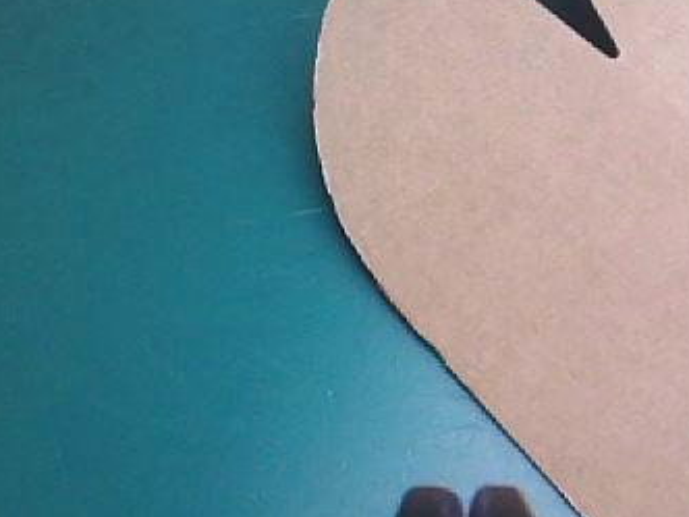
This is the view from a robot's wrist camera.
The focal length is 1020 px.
* **pixel (17, 59) distance to camera:** 15 inches
* **pixel (44, 372) depth value:** 12 inches
* **closest to lens, the narrow pointed notch at (567, 7) or pixel (625, 351):** pixel (625, 351)
* **pixel (154, 451) depth estimate:** 12 inches
* **camera range to pixel (459, 25):** 14 inches
